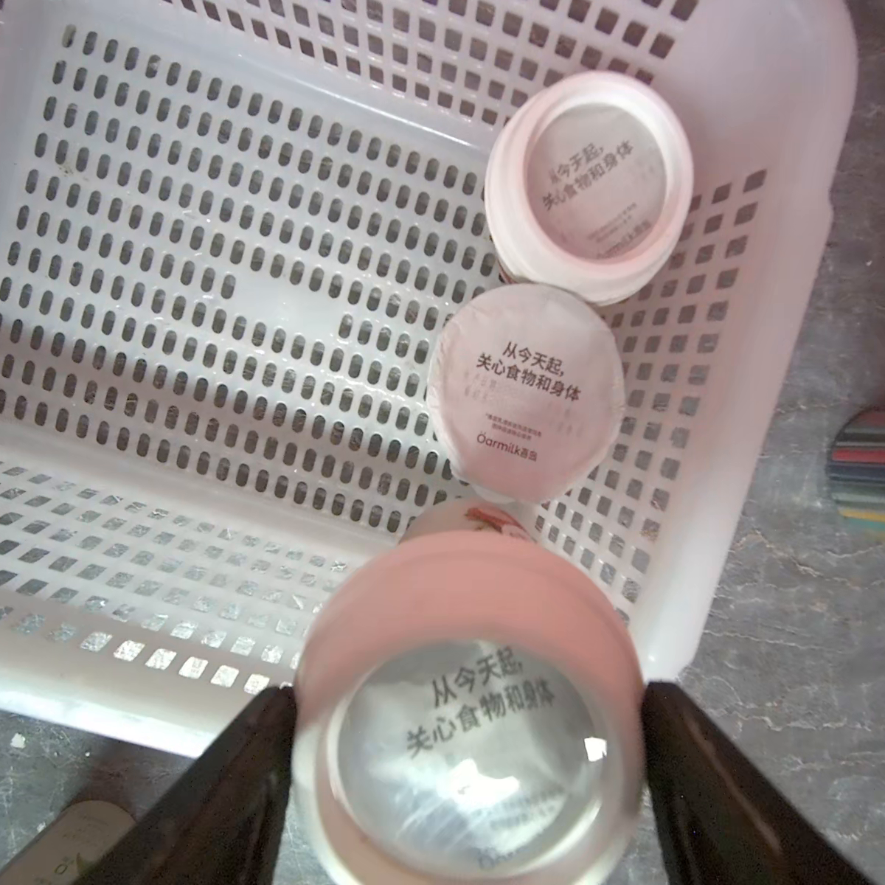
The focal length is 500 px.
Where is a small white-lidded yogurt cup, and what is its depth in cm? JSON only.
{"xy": [591, 155], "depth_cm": 17.5}
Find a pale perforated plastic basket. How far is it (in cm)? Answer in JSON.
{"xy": [129, 250], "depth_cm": 23.5}
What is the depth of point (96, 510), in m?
0.214
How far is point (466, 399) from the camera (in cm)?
17.9
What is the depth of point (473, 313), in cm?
17.3
